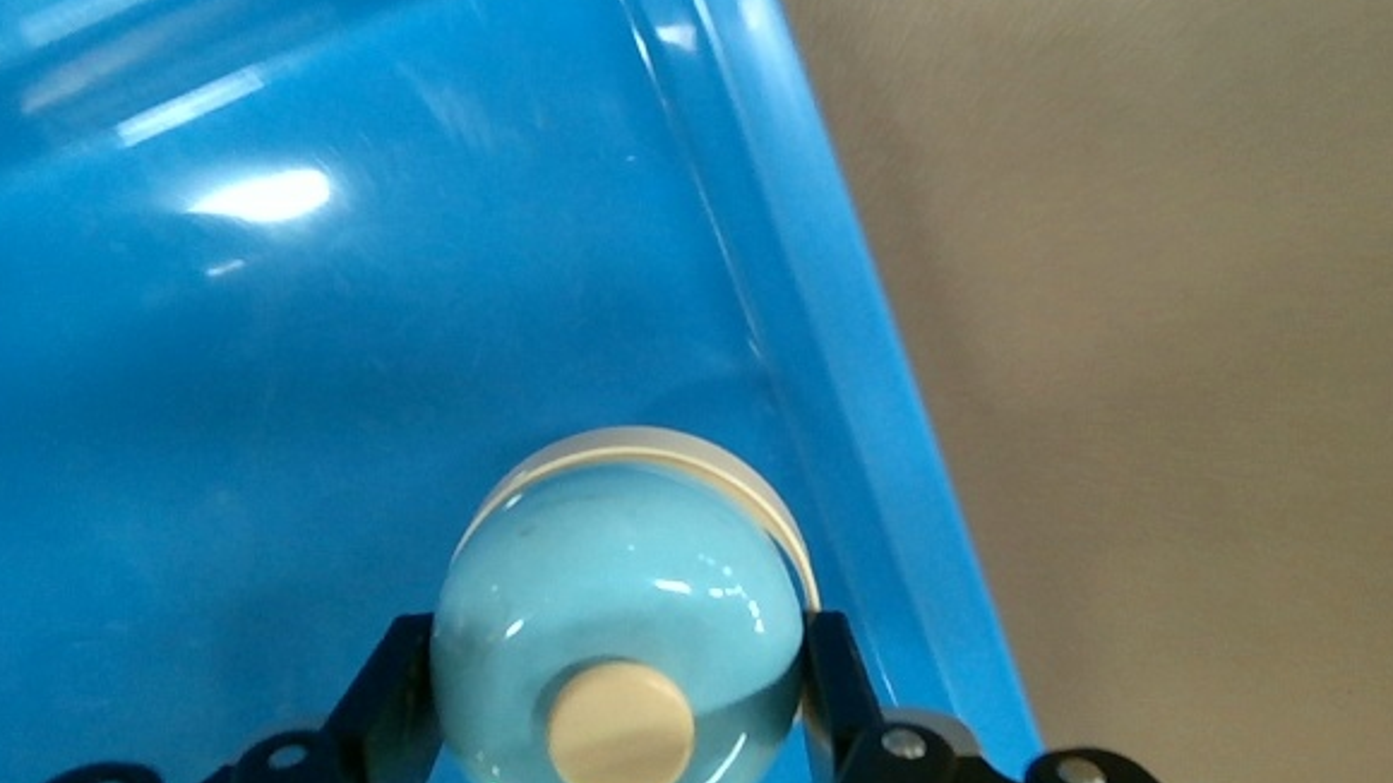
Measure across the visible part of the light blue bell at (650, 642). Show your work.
Actual size ≈ 5.4 cm
Opposite edges: (437, 611), (800, 664)
Size in pixels = √((800 − 437)² + (664 − 611)²) = 367 px
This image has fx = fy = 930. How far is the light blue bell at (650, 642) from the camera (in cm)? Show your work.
Depth = focal length × actual size / size in pixels = 930 × 5.4 / 367 = 13.7 cm
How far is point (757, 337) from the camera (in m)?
0.197
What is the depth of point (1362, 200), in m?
0.191
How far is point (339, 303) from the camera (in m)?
0.198
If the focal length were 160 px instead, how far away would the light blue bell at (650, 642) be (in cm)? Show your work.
Depth = focal length × actual size / size in pixels = 160 × 5.4 / 367 = 2.4 cm
